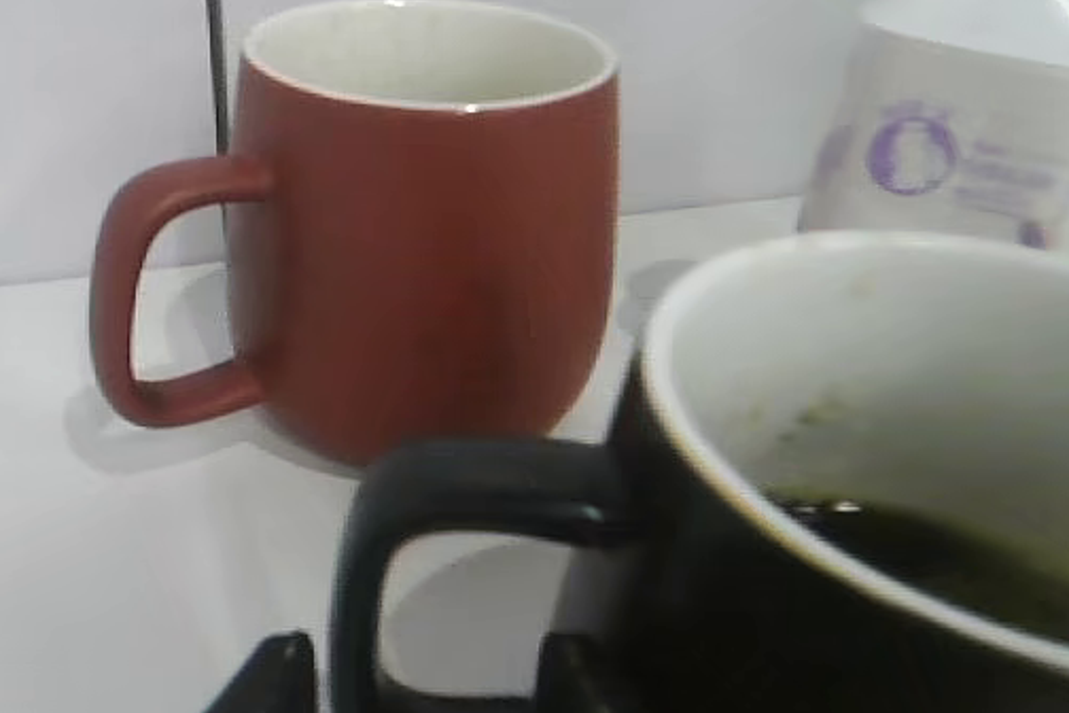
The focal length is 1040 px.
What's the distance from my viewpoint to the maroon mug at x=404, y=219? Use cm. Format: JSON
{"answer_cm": 19.6}
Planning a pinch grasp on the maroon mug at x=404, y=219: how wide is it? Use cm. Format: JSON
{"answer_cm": 10.5}
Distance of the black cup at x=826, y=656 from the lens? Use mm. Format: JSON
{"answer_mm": 90}
